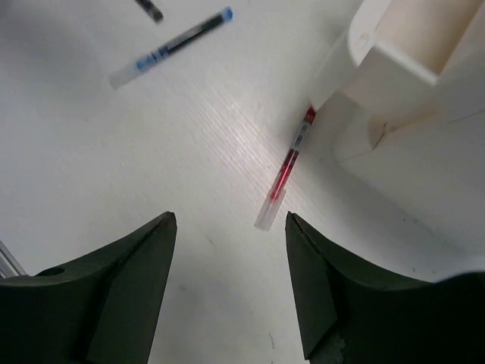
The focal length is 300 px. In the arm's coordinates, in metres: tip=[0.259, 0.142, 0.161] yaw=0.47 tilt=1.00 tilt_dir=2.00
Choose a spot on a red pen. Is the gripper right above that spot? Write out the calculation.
Red pen: at (286, 168)
Spot straight below the gripper: (227, 219)
Error right in the picture ≈ 0.058 m
Error up in the picture ≈ 0.050 m
Picture right, in the arm's axes = (cos(yaw), sin(yaw)) = (cos(0.47), sin(0.47)) = (0.892, 0.453)
Picture up, in the arm's axes = (-sin(yaw), cos(yaw)) = (-0.453, 0.892)
Move = error right × picture right + error up × picture up = 0.058 × (0.892, 0.453) + 0.050 × (-0.453, 0.892) = (0.029, 0.071) m
New position = tip + move = (0.259, 0.142) + (0.029, 0.071) = (0.288, 0.213) m
Length of the move = √(0.029² + 0.071²) = 0.077 m
Lined up (within 0.02 m)? 0.077 ≥ 0.02, so no
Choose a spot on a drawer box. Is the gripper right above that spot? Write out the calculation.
Drawer box: at (424, 152)
Spot straight below the gripper: (227, 219)
Error right in the picture ≈ 0.131 m
Error up in the picture ≈ 0.047 m
Picture right, in the arm's axes = (cos(yaw), sin(yaw)) = (cos(0.47), sin(0.47)) = (0.892, 0.453)
Picture up, in the arm's axes = (-sin(yaw), cos(yaw)) = (-0.453, 0.892)
Move = error right × picture right + error up × picture up = 0.131 × (0.892, 0.453) + 0.047 × (-0.453, 0.892) = (0.096, 0.101) m
New position = tip + move = (0.259, 0.142) + (0.096, 0.101) = (0.355, 0.243) m
Length of the move = √(0.096² + 0.101²) = 0.139 m
Lined up (within 0.02 m)? 0.139 ≥ 0.02, so no
